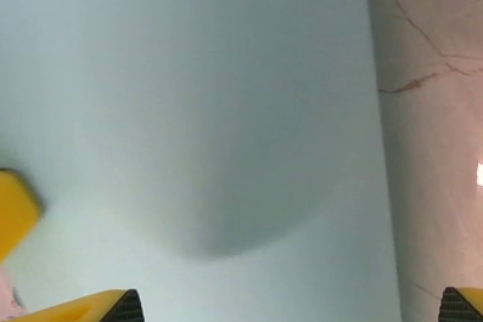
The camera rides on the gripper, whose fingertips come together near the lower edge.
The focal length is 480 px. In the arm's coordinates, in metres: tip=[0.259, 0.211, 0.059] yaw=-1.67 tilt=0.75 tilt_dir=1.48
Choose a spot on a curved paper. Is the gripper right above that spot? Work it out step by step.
Curved paper: pixel (180, 83)
Where the gripper would land: (415, 204)
Offset right in the picture ≈ -0.047 m
Offset up in the picture ≈ 0.032 m
Picture right, in the arm's axes = (cos(yaw), sin(yaw)) = (cos(-1.67), sin(-1.67)) = (-0.099, -0.995)
Picture up, in the arm's axes = (-sin(yaw), cos(yaw)) = (0.995, -0.099)
Move = offset right × picture right + offset up × picture up = -0.047 × (-0.099, -0.995) + 0.032 × (0.995, -0.099) = (0.036, 0.044) m
Goal = tip + move = (0.259, 0.211) + (0.036, 0.044) = (0.295, 0.255) m
Distance to move = √(0.036² + 0.044²) = 0.057 m
Lined up (within 0.02 m)? 0.057 ≥ 0.02, so no
